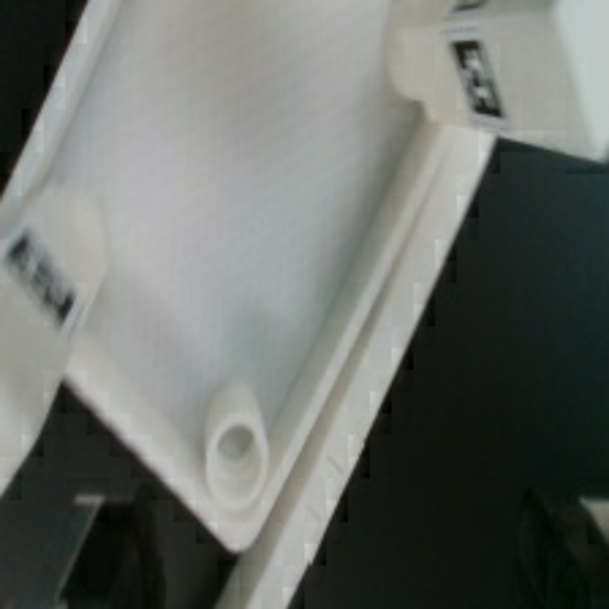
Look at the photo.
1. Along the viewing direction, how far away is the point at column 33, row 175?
About 0.188 m.
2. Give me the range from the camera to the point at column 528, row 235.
About 0.284 m.
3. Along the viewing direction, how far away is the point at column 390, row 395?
About 0.278 m.
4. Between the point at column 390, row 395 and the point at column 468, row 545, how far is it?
About 0.099 m.
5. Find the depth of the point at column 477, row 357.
About 0.289 m.
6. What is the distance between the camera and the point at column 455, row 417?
About 0.293 m.
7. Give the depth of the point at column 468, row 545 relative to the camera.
About 0.314 m.
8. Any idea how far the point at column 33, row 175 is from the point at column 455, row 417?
About 0.255 m.
